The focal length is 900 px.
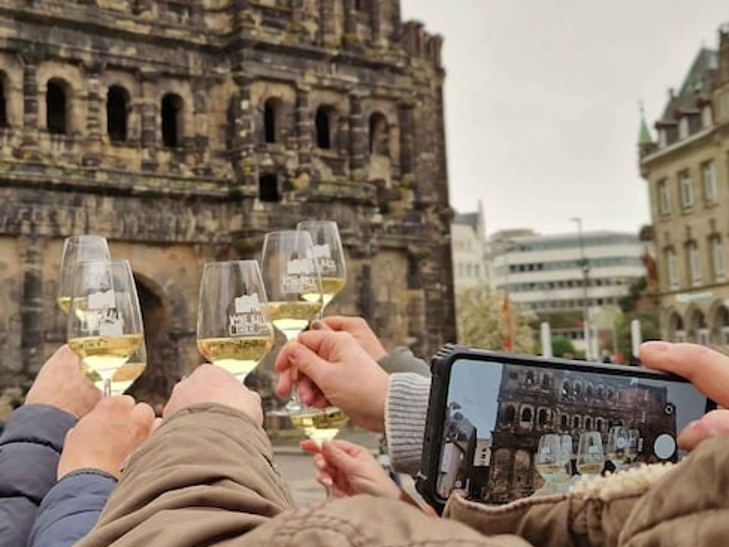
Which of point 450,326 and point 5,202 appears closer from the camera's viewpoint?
point 5,202

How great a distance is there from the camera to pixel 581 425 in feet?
6.14

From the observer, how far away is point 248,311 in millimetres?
2689

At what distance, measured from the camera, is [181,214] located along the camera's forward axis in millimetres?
20828

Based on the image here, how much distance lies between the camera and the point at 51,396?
255 cm

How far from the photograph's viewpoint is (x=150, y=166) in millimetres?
20650

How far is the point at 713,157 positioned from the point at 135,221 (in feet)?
102

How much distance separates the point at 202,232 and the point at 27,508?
19073 mm

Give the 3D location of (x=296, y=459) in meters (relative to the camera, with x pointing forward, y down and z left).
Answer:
(20.02, 4.08, 1.53)

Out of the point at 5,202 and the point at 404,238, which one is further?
the point at 404,238

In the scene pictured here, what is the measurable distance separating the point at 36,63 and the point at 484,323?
4681 centimetres

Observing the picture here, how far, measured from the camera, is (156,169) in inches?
816

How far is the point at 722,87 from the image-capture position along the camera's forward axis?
137 ft

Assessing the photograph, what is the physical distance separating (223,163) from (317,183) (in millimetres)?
2602

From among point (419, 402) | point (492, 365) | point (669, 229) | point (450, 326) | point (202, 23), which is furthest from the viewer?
point (669, 229)

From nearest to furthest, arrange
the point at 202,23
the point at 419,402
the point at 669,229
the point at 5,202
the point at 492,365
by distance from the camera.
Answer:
1. the point at 492,365
2. the point at 419,402
3. the point at 5,202
4. the point at 202,23
5. the point at 669,229

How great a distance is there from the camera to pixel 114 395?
2.46m

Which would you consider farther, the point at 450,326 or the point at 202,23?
the point at 450,326

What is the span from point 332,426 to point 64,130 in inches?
769

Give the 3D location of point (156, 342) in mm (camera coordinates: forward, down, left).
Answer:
(20892, 1642, 4915)

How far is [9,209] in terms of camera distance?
59.3 ft

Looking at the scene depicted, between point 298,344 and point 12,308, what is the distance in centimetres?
1703

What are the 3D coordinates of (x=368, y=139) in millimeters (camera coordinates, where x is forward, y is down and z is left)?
(24994, -3688, -59)
